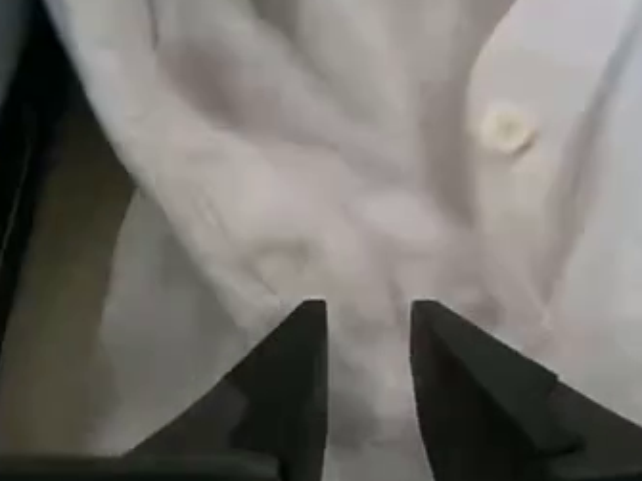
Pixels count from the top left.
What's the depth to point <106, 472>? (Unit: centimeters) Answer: About 3.5 cm from the camera.
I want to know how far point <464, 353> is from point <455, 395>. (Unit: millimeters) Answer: Looks like 6 mm.
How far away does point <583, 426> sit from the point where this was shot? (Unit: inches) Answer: Somewhere near 2.5 in.
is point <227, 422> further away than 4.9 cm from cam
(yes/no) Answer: yes
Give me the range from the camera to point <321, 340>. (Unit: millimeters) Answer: Depth: 88 mm.
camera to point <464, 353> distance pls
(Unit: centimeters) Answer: It's about 8.2 cm away.
